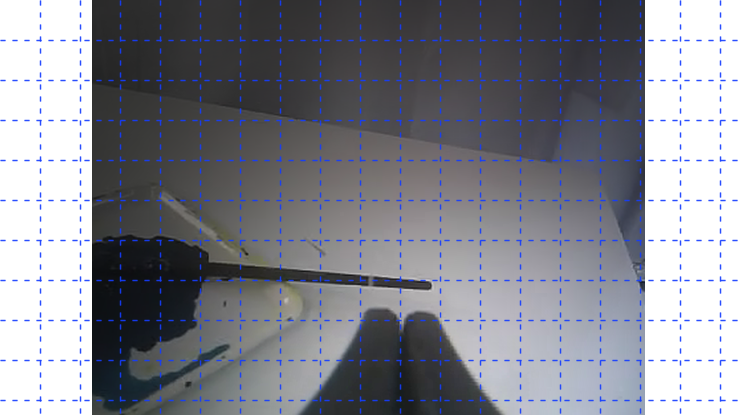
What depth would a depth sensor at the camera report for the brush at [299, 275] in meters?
0.643
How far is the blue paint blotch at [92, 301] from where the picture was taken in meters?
0.590
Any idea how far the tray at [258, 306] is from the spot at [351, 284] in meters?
0.093
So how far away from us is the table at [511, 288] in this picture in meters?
0.676
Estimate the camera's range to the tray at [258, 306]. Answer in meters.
0.610
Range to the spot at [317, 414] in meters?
0.079
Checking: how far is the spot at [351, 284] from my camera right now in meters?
0.647
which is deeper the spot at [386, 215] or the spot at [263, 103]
spot at [263, 103]
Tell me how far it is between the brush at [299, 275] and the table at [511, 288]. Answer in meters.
0.219
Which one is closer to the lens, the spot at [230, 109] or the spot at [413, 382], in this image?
spot at [413, 382]
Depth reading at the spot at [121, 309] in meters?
0.587
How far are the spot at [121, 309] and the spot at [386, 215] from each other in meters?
0.300
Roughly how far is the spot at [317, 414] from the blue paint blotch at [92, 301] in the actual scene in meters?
0.564
